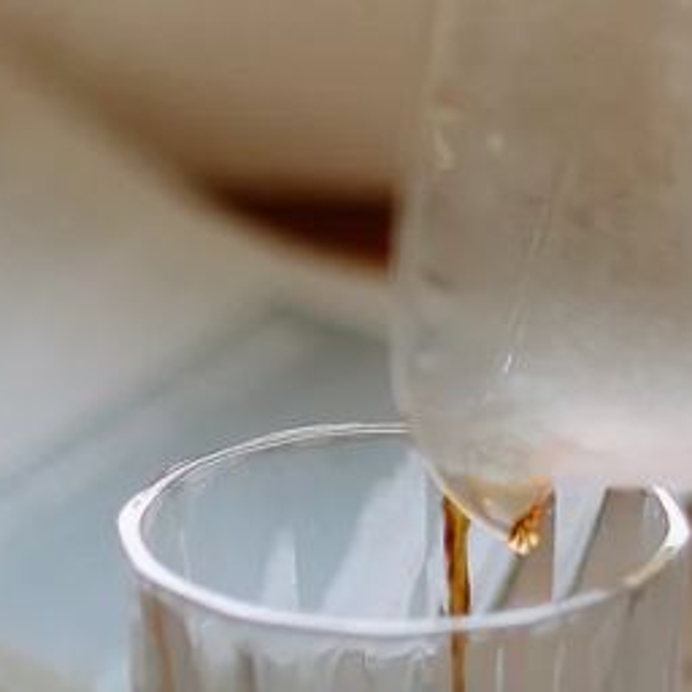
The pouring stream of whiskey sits 58.8 centimetres from the camera.
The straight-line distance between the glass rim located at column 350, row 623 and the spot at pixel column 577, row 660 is 3.3 centimetres.
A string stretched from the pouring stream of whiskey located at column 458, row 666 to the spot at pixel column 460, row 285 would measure 5.3 centimetres.
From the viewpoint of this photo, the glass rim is 58.1 centimetres away.
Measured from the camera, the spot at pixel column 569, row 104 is 56.7 centimetres away.
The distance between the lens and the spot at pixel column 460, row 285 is 57.5 centimetres.
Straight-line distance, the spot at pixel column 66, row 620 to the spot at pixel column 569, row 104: 26.1 centimetres.
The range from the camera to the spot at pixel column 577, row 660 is 58.9 centimetres.
